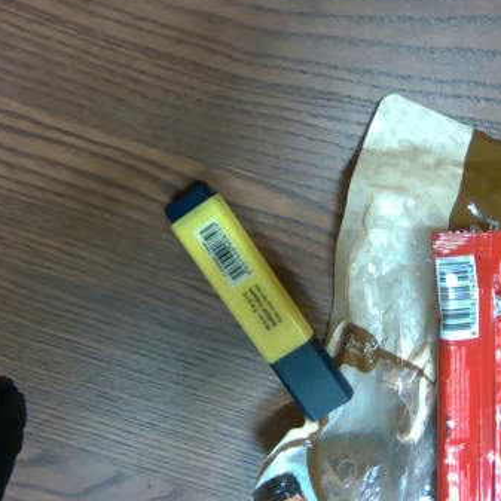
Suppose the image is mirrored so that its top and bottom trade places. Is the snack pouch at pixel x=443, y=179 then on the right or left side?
Right.
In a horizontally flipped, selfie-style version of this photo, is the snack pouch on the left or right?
Left.
